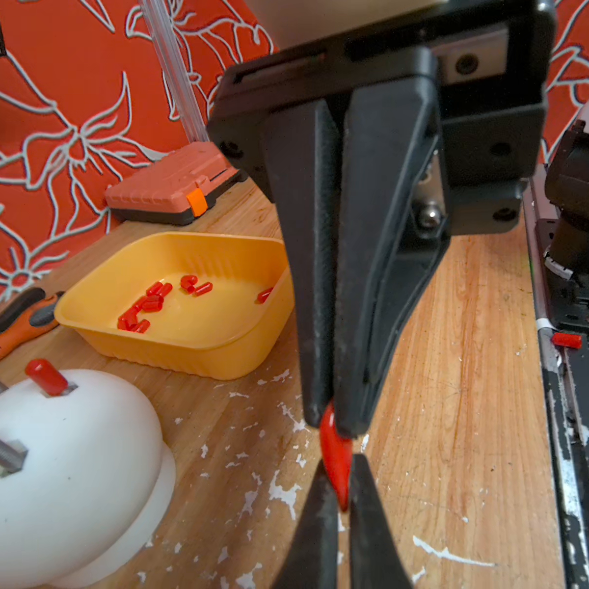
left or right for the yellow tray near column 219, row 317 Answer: left
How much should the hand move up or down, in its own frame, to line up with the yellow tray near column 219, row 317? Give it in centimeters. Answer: down by 12.7 centimetres
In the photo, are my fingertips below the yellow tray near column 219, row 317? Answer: yes
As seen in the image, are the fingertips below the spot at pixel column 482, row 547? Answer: no
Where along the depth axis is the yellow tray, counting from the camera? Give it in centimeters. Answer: 40.3 centimetres
